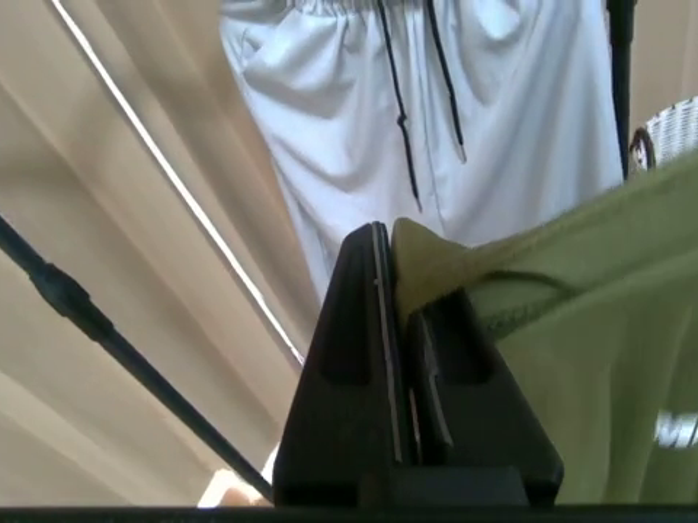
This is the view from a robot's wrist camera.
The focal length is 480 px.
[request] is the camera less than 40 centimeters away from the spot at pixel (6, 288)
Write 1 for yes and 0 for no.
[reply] 0
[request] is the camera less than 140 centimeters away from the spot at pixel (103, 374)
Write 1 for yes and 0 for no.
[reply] 1
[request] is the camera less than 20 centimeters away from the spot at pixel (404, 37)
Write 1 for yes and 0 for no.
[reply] 0
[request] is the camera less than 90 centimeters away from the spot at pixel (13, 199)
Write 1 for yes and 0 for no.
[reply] 1
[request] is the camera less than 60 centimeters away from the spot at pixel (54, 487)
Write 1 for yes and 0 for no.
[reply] 0
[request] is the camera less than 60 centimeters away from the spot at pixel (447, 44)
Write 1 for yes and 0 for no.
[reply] 1
